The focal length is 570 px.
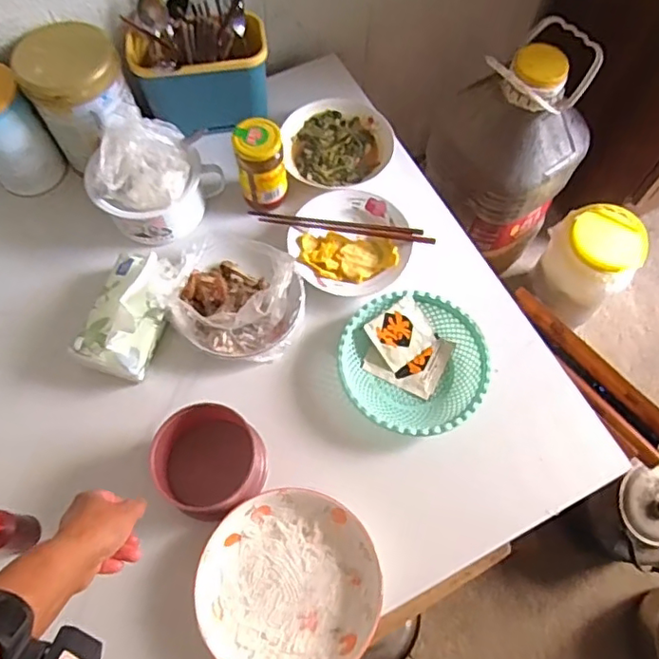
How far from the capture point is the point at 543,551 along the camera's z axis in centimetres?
108.4

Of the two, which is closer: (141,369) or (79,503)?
(79,503)

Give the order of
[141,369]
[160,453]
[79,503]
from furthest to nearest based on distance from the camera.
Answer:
[141,369] > [160,453] > [79,503]

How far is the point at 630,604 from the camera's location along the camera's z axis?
104.8 centimetres

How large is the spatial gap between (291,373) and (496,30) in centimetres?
85.0

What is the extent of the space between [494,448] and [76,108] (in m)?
0.679

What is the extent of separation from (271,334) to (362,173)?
0.962ft

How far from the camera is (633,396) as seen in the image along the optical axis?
0.839m

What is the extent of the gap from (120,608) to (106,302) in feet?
1.173

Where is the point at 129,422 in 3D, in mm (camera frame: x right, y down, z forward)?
(-256, 118, 735)

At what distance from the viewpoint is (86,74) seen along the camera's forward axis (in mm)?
706

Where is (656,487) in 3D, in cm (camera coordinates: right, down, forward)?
(54.5, 26.3, 95.6)

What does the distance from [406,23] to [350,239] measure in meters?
0.521

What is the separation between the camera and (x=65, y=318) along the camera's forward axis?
76.0cm

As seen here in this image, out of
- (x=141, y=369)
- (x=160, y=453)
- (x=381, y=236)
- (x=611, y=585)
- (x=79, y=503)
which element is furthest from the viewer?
(x=611, y=585)

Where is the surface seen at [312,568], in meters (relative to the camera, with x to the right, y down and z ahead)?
(-0.019, 0.268, 0.644)

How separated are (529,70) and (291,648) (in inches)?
34.06

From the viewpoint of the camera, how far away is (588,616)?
1055 millimetres

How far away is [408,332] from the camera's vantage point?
0.743 metres

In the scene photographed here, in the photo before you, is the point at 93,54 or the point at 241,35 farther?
the point at 241,35

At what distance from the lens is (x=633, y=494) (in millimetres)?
959

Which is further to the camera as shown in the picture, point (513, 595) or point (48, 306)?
point (513, 595)

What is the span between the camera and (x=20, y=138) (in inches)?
29.93
